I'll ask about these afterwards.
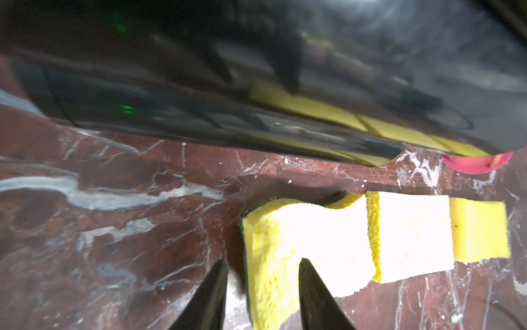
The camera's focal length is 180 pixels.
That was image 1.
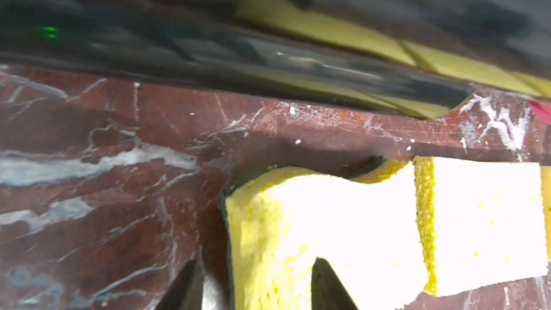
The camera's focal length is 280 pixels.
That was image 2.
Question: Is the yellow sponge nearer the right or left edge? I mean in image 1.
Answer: Right

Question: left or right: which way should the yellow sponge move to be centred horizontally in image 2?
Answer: Left

